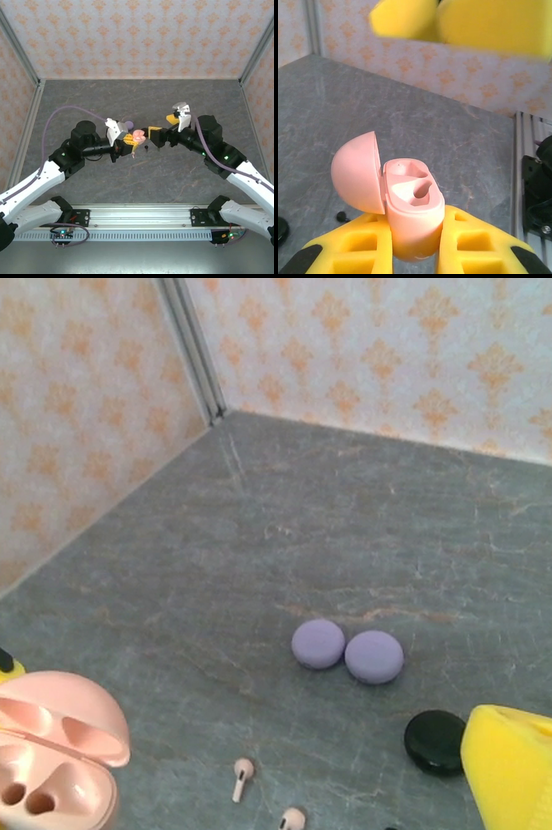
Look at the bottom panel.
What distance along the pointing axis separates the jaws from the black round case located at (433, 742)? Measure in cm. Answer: 18.7 cm or so.
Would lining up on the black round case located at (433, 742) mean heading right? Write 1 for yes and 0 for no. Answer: 1
